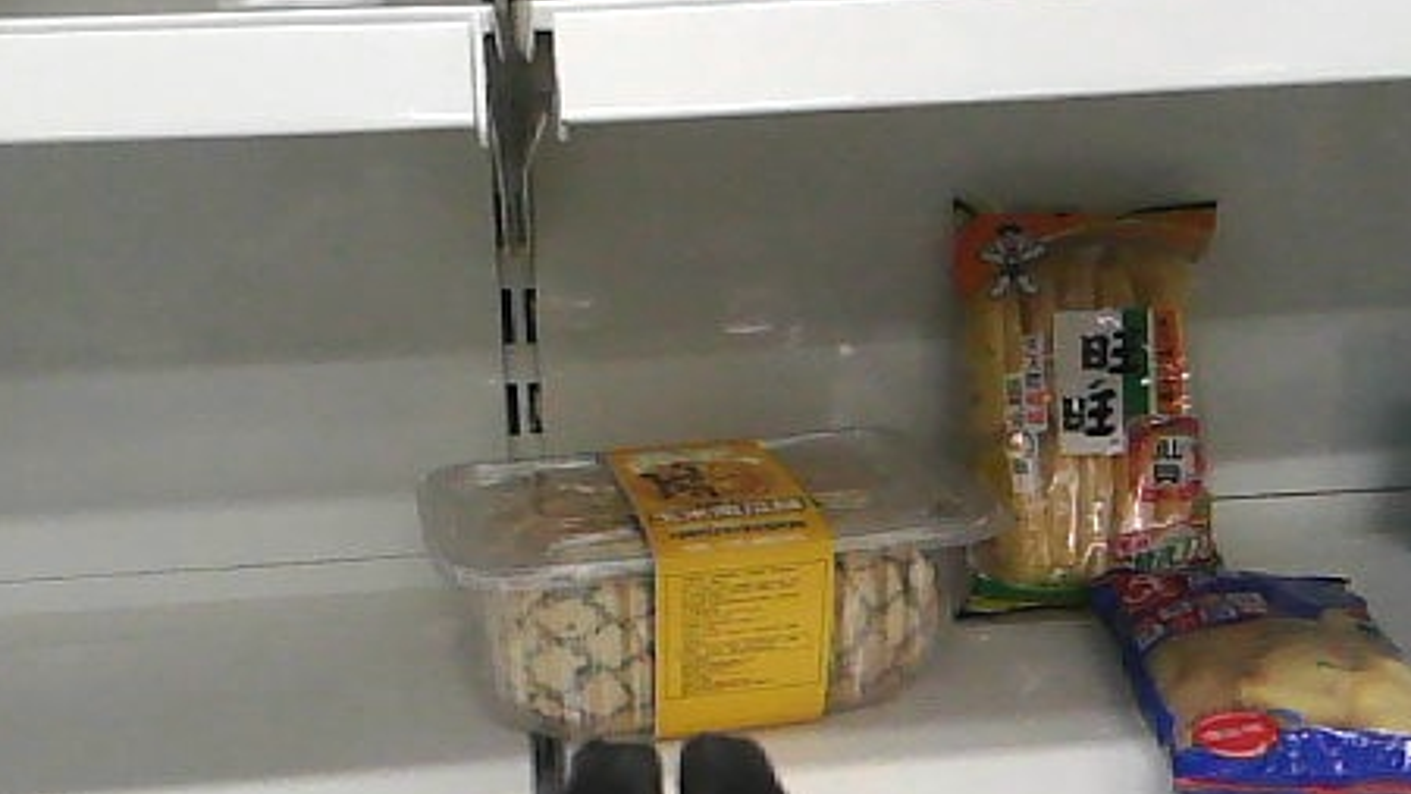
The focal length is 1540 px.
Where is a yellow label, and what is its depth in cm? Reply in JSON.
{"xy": [738, 531], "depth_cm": 61.7}
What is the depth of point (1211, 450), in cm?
85.6
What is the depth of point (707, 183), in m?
0.780
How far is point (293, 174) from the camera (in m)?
0.759
